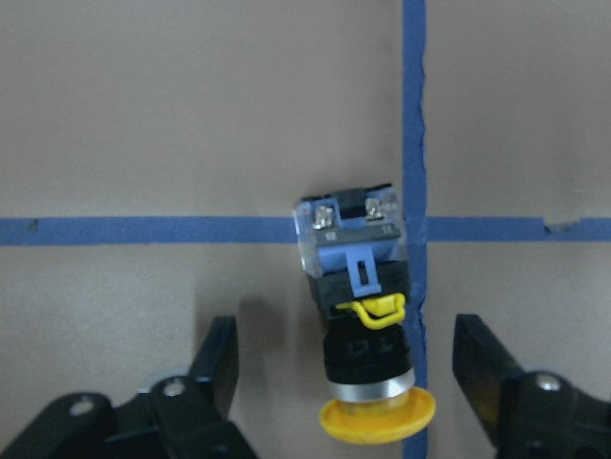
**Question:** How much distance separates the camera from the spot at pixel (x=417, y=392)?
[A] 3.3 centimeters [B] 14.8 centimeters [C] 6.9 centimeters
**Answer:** [B]

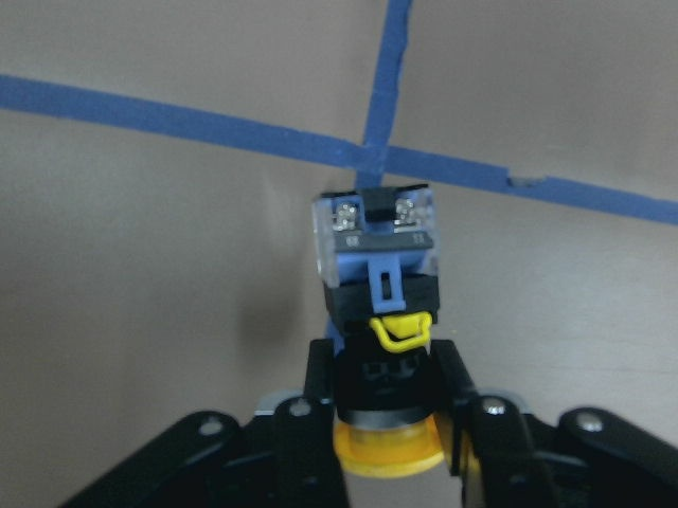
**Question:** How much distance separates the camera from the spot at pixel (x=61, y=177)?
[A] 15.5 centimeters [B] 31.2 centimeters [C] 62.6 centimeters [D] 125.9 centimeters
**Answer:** [A]

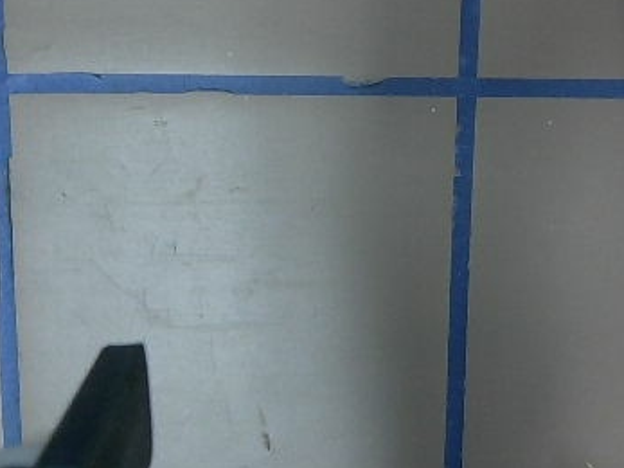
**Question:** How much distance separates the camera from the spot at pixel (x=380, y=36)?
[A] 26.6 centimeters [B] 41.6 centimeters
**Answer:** [B]

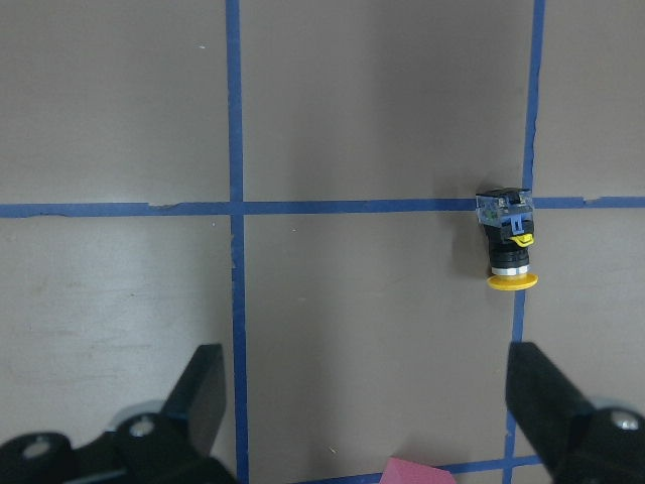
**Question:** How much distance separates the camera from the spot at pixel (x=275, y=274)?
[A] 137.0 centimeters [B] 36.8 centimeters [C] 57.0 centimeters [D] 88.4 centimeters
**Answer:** [B]

